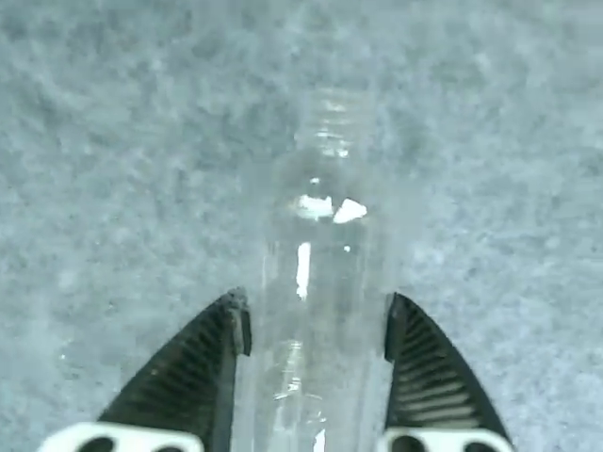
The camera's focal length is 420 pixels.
| depth reading for pixel x=167, y=166 | 12.6cm |
| depth reading for pixel x=76, y=377 | 15.3cm |
| pixel x=423, y=424-pixel x=43, y=385 closer to camera | Pixel x=423, y=424 |
| more distant of pixel x=193, y=399 / pixel x=398, y=133 | Pixel x=398, y=133 |
| 3D distance between pixel x=167, y=166 and pixel x=395, y=229 | 7.2cm |
| Euclidean pixel x=423, y=424–pixel x=398, y=133 | 7.6cm |
| depth to pixel x=395, y=229 | 13.3cm |
